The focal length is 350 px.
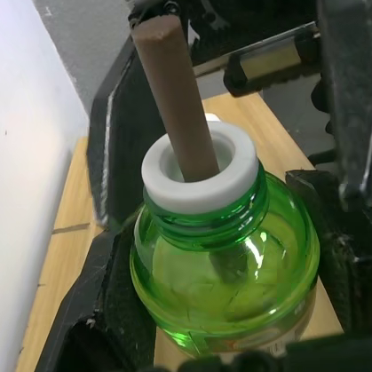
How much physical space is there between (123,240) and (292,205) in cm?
3.8

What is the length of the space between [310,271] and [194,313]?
0.025 meters

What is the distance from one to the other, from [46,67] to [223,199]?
60.2 centimetres

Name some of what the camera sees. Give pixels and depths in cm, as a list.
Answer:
- brown wick (175, 95): 5.9 cm

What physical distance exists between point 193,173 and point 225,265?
1.9 centimetres

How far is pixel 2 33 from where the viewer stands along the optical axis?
1.405 feet

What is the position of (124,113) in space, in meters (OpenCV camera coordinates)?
(-0.014, -0.017, 0.081)

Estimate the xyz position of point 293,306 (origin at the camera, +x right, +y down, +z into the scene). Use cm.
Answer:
(2.2, 2.5, 7.1)

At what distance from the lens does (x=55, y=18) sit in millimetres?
628

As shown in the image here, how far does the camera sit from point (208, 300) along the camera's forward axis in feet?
0.234

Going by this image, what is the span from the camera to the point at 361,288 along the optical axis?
0.063m

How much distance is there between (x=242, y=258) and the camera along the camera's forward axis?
7.0 cm

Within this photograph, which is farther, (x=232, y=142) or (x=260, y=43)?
(x=260, y=43)

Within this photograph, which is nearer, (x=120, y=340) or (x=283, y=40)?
(x=120, y=340)

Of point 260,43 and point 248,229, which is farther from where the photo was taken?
point 260,43

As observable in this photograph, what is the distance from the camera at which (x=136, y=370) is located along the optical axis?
0.068 metres

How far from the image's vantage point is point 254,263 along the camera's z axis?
7.0 centimetres

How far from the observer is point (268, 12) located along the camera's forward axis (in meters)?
0.106
